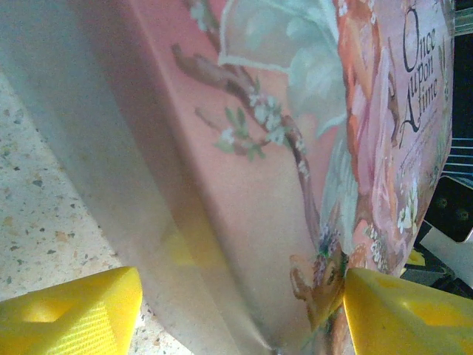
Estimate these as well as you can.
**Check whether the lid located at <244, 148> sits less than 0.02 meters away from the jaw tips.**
No.

